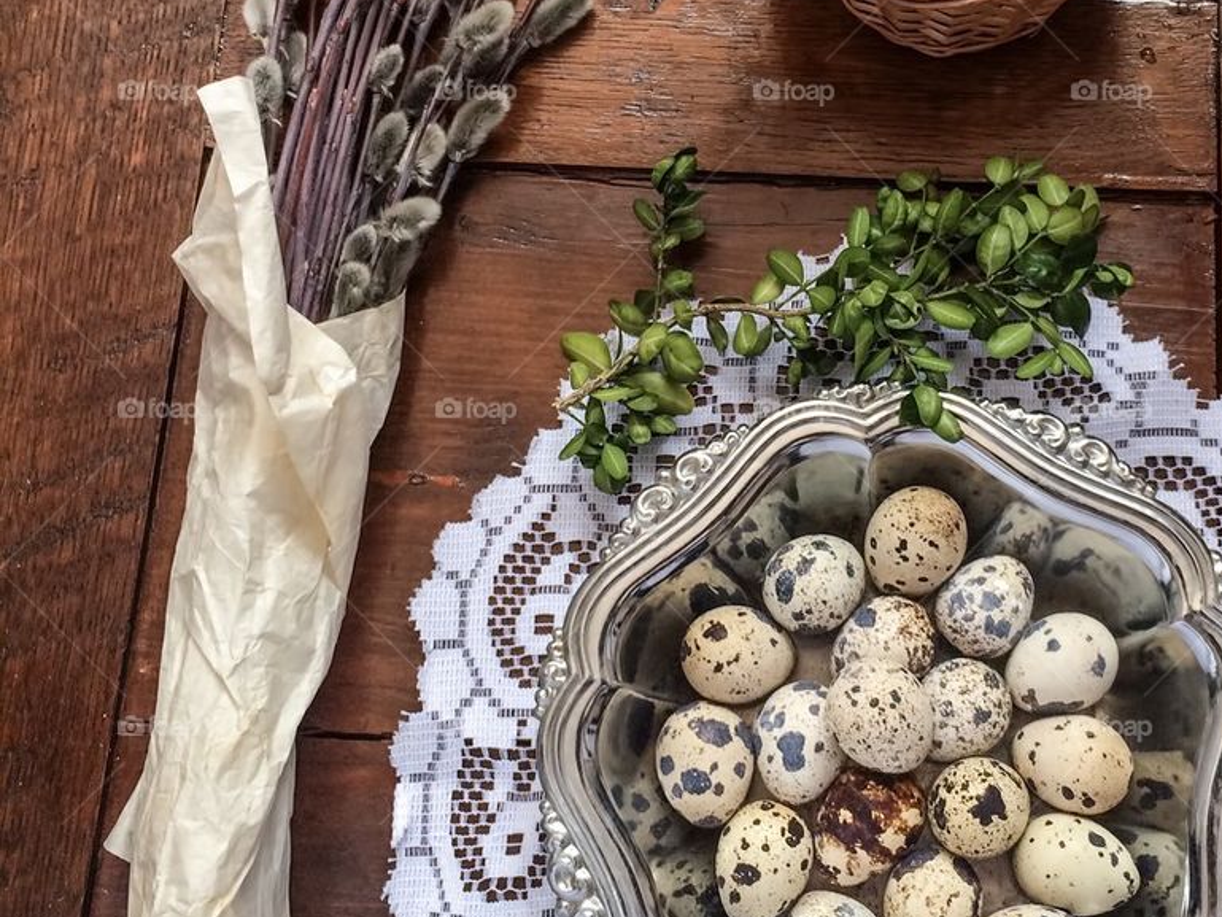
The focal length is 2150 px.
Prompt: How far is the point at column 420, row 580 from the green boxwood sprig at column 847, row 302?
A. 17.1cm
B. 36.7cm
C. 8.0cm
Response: A

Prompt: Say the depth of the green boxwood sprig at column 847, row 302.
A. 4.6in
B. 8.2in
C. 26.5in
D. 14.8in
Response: C

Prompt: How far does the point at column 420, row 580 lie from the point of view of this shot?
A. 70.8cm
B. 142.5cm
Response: A

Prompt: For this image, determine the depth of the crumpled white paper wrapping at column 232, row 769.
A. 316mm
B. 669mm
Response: B

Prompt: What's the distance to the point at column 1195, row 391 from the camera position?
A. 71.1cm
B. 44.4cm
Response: A

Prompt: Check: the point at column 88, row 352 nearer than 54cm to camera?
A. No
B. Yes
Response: A

